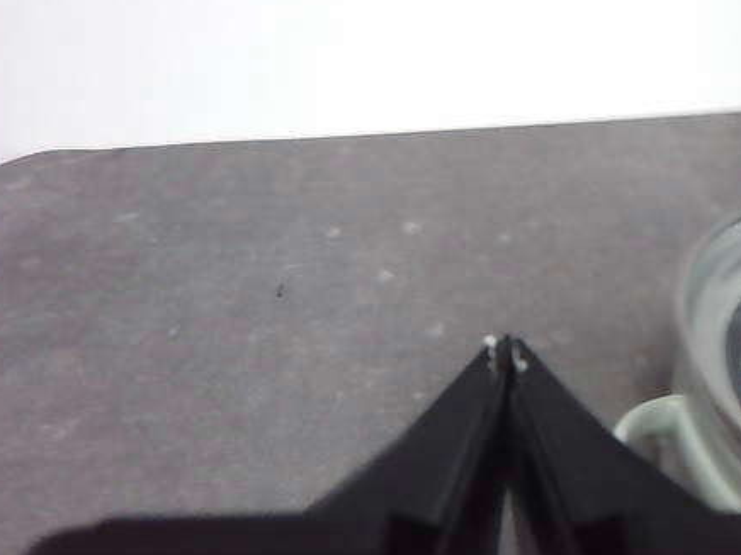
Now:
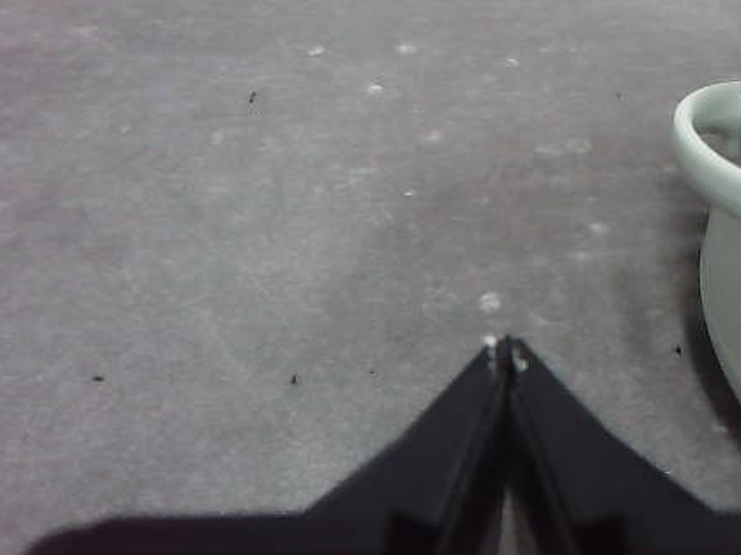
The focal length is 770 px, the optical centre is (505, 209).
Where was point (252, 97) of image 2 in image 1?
[279, 291]
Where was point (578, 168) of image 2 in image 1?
[561, 362]
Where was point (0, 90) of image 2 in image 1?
[61, 291]
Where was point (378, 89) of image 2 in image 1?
[388, 276]
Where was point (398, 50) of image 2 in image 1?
[405, 228]
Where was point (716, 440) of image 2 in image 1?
out of view
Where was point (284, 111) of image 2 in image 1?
[308, 305]
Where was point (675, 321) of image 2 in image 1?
hidden
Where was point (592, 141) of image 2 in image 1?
[573, 330]
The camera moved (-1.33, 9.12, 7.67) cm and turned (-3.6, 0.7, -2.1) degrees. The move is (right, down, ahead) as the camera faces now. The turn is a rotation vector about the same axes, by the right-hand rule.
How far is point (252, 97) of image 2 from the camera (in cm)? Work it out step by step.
In image 1: (279, 291)
Lens distortion: small
With the camera's turn undone = (279, 291) rotated by (3.6, -0.7, 2.1) degrees = (268, 234)
Disparity in y = 234 − 97 = 137 px
Pixels from centre = 234 − 209 = 25 px
Depth = (focal length × move down − pixels from centre × move ahead) / disparity = (770 × 9.12 − 25 × 7.67) / 137 = (7022.4 − 191.75) / 137 = 6830.65 / 137 = 49.9 cm
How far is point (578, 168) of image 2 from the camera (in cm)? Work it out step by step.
In image 1: (561, 362)
Lens distortion: small
With the camera's turn undone = (561, 362) rotated by (3.6, -0.7, 2.1) degrees = (546, 314)
Disparity in y = 314 − 168 = 146 px
Pixels from centre = 314 − 209 = 105 px
Depth = (focal length × move down − pixels from centre × move ahead) / disparity = (770 × 9.12 − 105 × 7.67) / 146 = (7022.4 − 805.35) / 146 = 6217.05 / 146 = 42.6 cm
